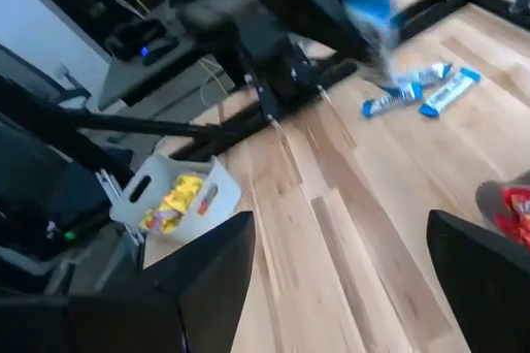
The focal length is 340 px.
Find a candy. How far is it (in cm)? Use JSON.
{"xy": [466, 77], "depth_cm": 49.1}
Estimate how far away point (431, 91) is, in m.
0.51
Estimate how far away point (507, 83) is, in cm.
45.9
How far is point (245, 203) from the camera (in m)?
0.55
